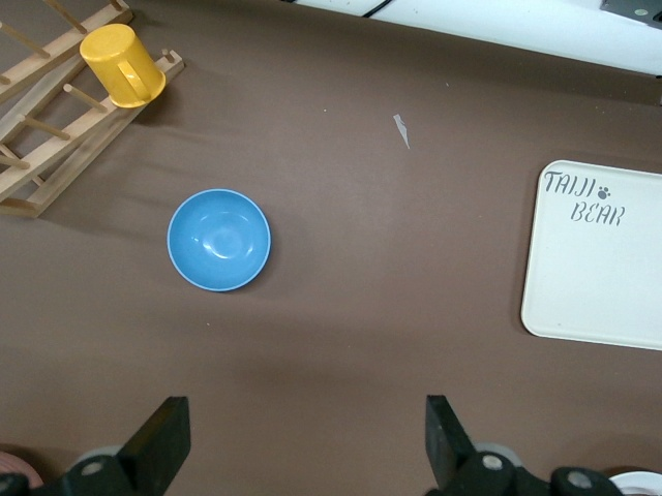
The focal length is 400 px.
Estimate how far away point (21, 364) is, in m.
0.571
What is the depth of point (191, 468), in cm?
58.4
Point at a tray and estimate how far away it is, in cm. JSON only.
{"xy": [594, 273], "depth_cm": 60.5}
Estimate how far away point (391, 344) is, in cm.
59.4
